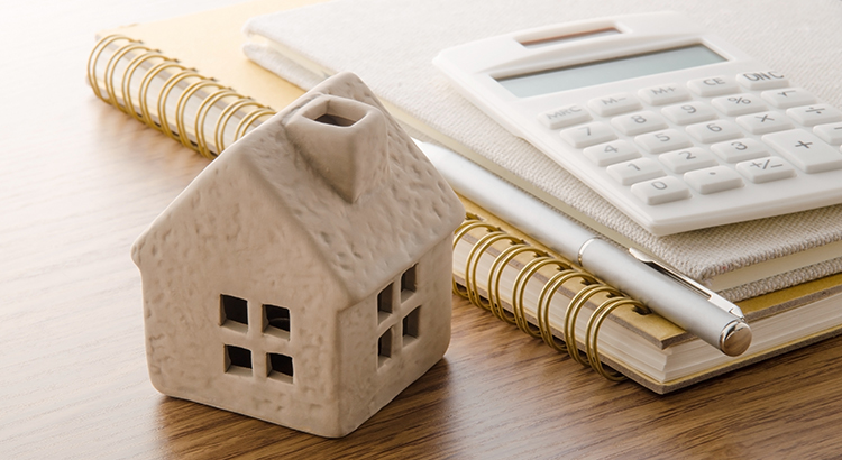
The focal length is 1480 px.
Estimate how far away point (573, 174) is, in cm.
45.4
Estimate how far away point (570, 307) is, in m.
0.414
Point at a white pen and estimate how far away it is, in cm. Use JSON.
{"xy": [600, 255], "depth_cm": 42.7}
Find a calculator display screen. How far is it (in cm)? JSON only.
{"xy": [609, 70], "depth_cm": 50.7}
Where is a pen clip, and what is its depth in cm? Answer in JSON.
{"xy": [687, 283], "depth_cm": 41.4}
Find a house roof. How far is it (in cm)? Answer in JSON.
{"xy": [346, 185], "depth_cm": 36.8}
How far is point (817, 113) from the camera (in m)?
0.476
